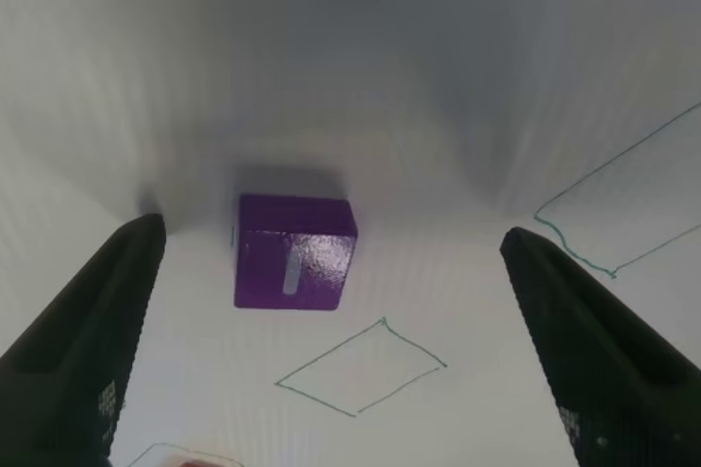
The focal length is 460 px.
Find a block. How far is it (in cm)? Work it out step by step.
Pixel: (296, 231)
Edges: (237, 250), (351, 256)
Apparent size = sqrt((351 - 237)^2 + (256 - 250)^2) = 114 px
Physical size: about 2.9 cm
Distance = focal length * physical size / apparent size = 460 * 2.9 / 114 = 11.7 cm
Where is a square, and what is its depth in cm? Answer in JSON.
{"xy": [377, 360], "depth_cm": 17.7}
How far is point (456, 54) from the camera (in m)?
0.103
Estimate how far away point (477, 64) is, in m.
0.105
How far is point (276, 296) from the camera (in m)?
0.126
